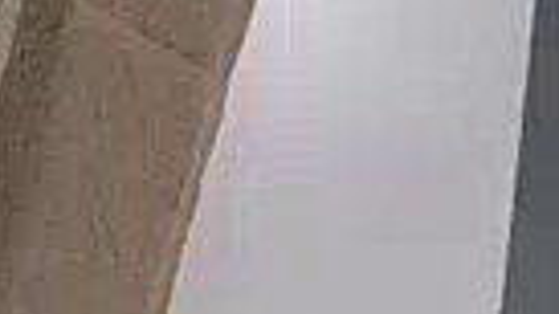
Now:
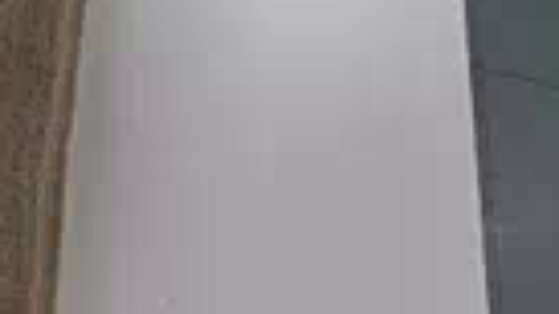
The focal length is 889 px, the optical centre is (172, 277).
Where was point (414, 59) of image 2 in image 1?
[465, 222]
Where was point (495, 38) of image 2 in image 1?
hidden
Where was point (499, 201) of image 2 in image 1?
hidden
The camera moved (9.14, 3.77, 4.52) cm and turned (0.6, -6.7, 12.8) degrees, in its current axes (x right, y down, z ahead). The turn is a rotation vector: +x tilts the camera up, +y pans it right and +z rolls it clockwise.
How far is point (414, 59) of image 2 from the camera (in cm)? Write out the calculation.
Match in image 1: (465, 222)
Lens distortion: small
Without the rotation = (465, 222) rotated by (-0.6, 6.7, -12.8) degrees = (564, 151)
Disparity in x = 564 − 414 = 150 px
Pixels from centre = 564 − 172 = 392 px
Depth = (focal length × move right − pixels from centre × move ahead) ÷ disparity = (889 × 9.14 − 392 × 4.52) ÷ 150 = (8125.46 − 1771.84) ÷ 150 = 6353.62 ÷ 150 = 42.4 cm
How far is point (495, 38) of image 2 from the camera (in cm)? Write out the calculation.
Match in image 1: hidden, so can't triangulate
Depth ≈ 160.6 cm
